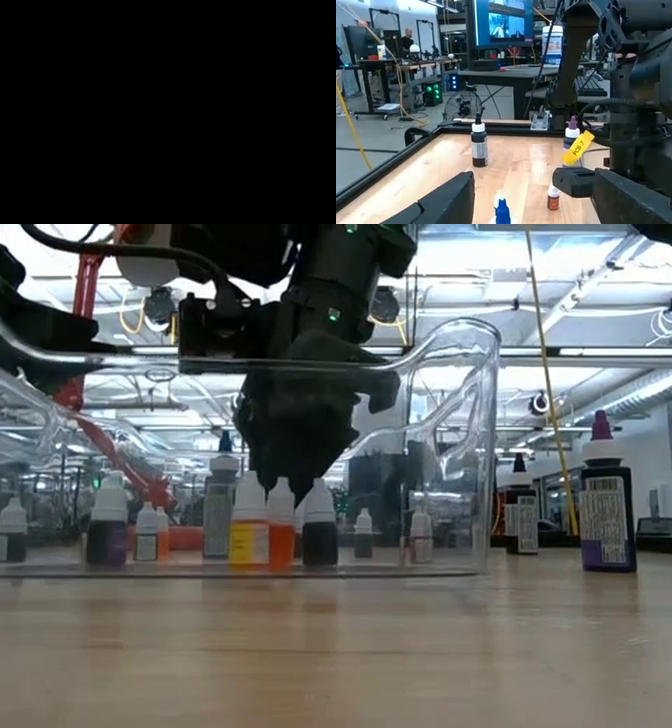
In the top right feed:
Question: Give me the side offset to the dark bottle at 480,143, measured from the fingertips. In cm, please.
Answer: left 7.1 cm

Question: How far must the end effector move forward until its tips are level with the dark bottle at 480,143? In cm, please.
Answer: about 40.7 cm

